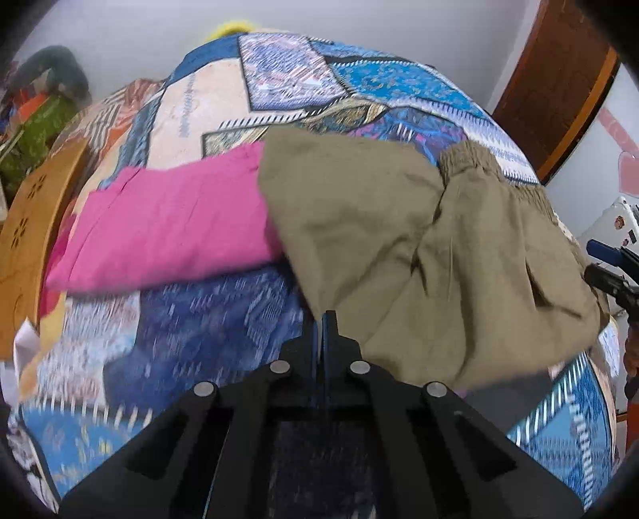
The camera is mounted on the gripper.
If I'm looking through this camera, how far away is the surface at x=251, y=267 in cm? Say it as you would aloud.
Eighteen centimetres
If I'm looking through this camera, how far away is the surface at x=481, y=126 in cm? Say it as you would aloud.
Thirty centimetres
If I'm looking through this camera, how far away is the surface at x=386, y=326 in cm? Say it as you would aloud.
Thirteen centimetres
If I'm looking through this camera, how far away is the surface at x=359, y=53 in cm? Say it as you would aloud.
Forty-three centimetres
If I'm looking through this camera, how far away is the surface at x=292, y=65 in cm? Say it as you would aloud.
Thirty-six centimetres
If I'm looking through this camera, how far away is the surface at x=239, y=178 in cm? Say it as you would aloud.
Twenty-two centimetres
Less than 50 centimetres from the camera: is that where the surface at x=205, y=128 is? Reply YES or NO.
YES
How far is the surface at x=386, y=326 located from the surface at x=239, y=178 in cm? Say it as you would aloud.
Eighteen centimetres
